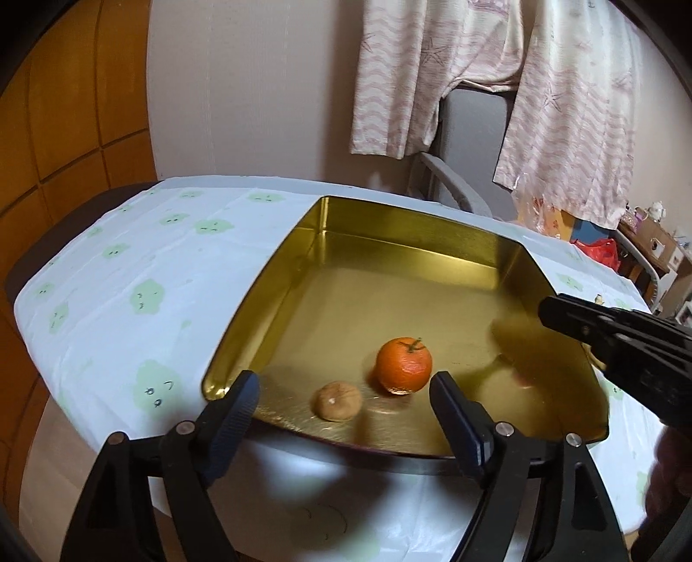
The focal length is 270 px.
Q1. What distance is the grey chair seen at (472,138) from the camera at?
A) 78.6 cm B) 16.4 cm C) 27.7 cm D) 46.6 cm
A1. A) 78.6 cm

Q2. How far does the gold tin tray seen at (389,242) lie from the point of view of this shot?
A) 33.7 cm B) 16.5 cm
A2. A) 33.7 cm

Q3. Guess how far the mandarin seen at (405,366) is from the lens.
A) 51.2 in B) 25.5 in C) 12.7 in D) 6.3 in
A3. D) 6.3 in

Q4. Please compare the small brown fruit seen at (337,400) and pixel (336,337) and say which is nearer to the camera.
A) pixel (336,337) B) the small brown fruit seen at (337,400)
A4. B) the small brown fruit seen at (337,400)

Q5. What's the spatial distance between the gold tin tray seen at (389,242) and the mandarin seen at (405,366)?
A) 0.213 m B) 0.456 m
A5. A) 0.213 m

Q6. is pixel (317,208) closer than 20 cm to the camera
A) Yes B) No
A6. B) No

